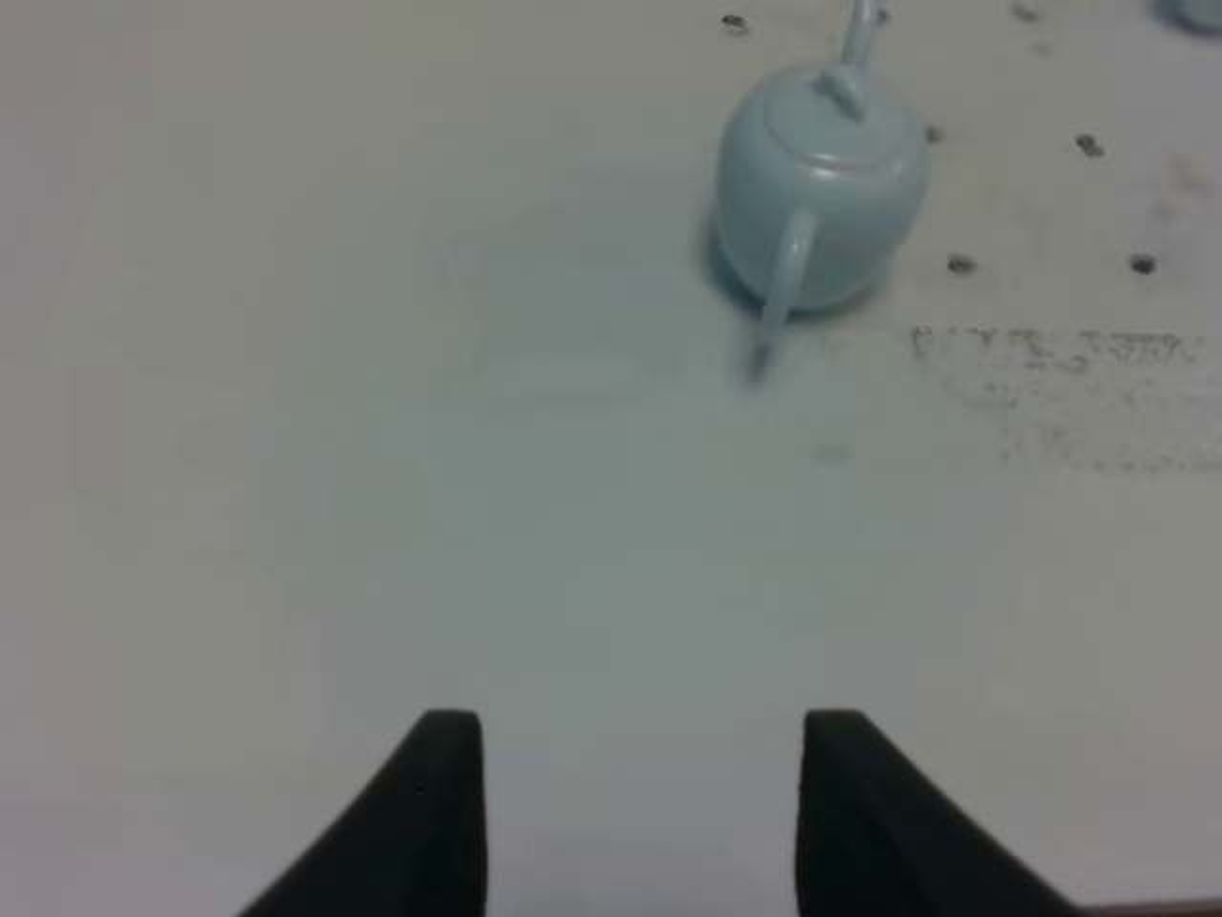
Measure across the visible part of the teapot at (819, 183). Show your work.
Real size ≈ 7.0 cm
Opposite edges: (712, 214), (929, 153)
Apparent size = √((929 − 712)² + (214 − 153)²) = 225 px
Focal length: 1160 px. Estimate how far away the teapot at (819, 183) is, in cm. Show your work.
Depth = focal length × real size / apparent size = 1160 × 7.0 / 225 = 36.1 cm
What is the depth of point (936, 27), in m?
0.478
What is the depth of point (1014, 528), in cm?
36.0
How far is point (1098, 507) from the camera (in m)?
0.364
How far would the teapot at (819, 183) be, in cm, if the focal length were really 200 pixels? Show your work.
Depth = focal length × real size / apparent size = 200 × 7.0 / 225 = 6.2 cm
